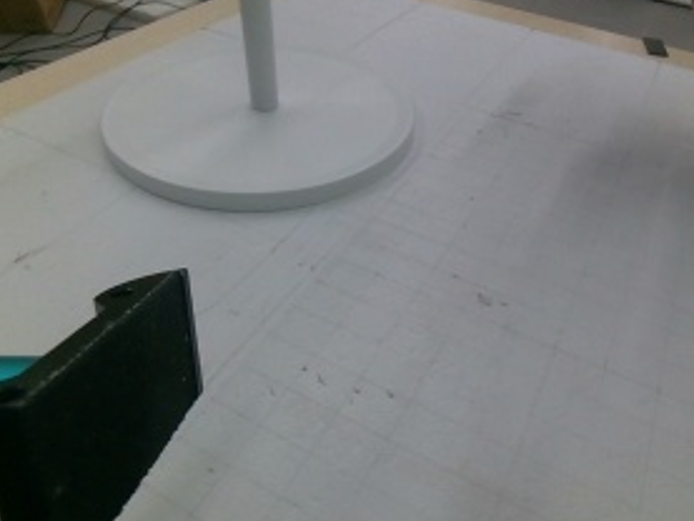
The surface at (x=379, y=3) is at a depth of 57.9 centimetres.
Between the surface at (x=154, y=103) and the surface at (x=635, y=349), the more distant from the lens is the surface at (x=154, y=103).
Of the pair the surface at (x=650, y=6) and the surface at (x=38, y=86), the one farther out is the surface at (x=650, y=6).
Looking at the surface at (x=311, y=13) and the surface at (x=362, y=309), the one further back is the surface at (x=311, y=13).
